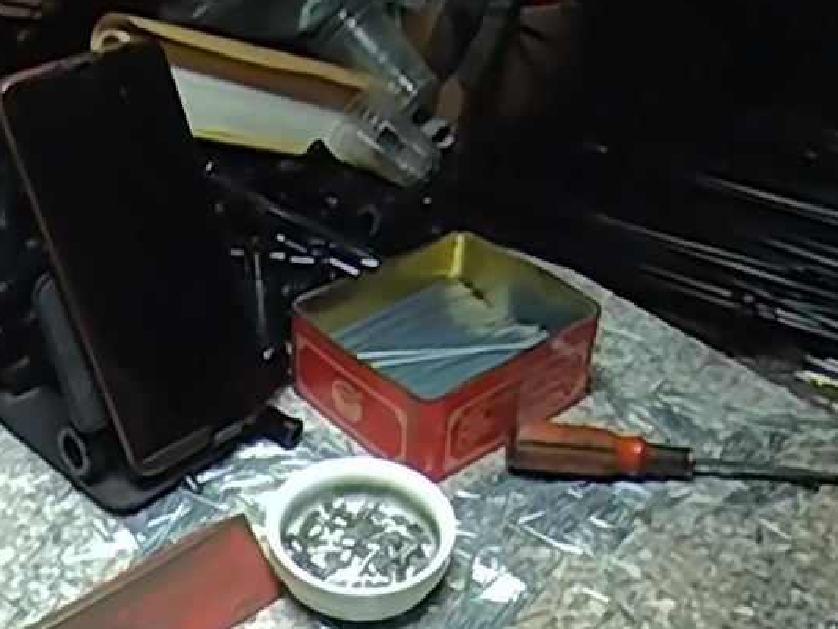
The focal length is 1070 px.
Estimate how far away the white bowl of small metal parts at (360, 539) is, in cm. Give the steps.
Edge pixels: (263, 536), (457, 536)
True size parallel to the image plane ≈ 7.6 cm
Size in the image = 457 − 263 = 194 px
Distance from the camera = focal length × true size ÷ size in the image = 1070 × 7.6 ÷ 194 = 41.9 cm
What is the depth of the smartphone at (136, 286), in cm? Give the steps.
Edge pixels: (72, 58), (207, 449)
True size parallel to the image plane ≈ 16.9 cm
Size in the image = √((207 − 72)² + (449 − 58)²) = 414 px
Distance from the camera = focal length × true size ÷ size in the image = 1070 × 16.9 ÷ 414 = 43.7 cm
